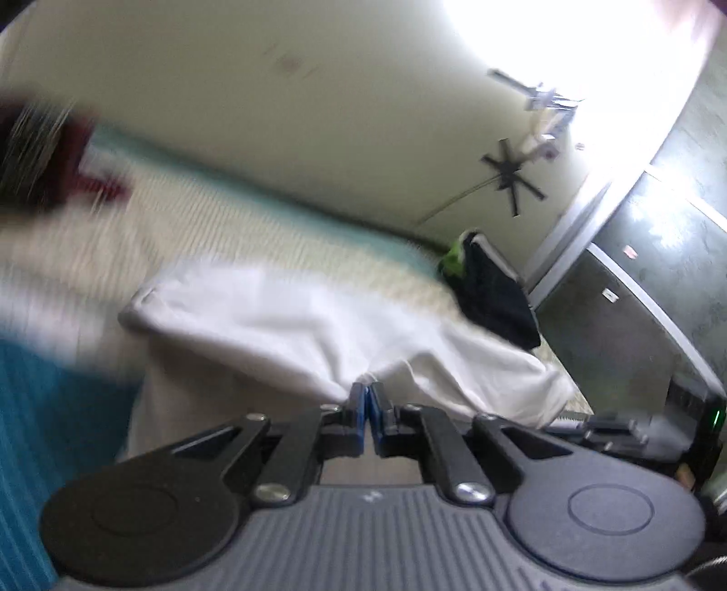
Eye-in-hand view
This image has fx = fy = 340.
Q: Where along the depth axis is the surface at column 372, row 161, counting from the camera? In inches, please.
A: Approximately 23 inches.
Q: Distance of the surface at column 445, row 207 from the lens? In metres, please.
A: About 0.69 metres.
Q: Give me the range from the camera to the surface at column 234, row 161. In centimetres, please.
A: 50 centimetres or so.
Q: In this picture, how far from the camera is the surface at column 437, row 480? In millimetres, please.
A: 65 millimetres.
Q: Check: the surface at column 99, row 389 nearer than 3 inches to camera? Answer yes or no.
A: No.
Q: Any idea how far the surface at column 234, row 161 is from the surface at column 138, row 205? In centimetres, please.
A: Best guess: 24 centimetres.
